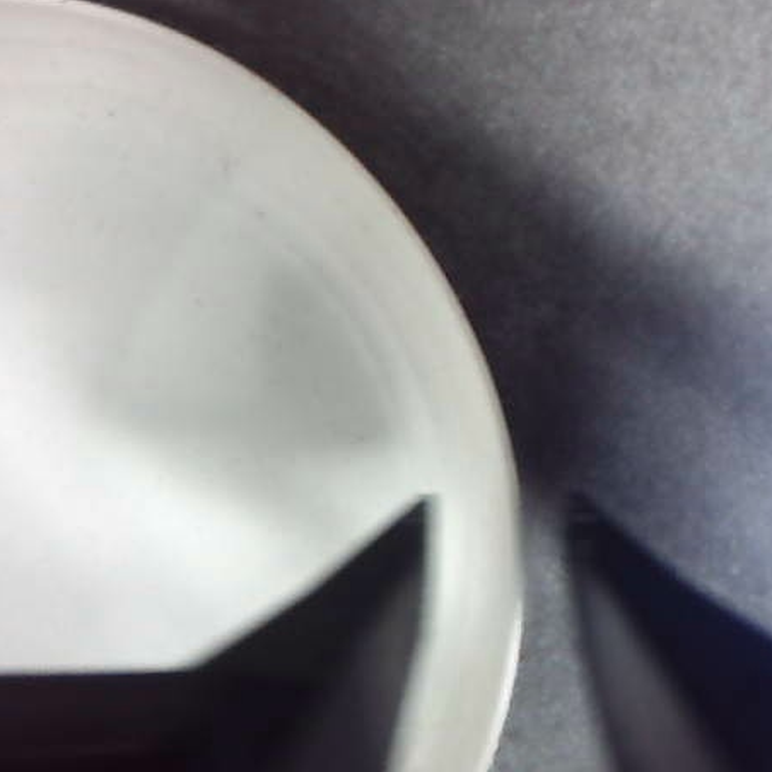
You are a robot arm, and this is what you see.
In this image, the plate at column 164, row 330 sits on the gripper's left.
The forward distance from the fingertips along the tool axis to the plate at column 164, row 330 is 3.1 cm.
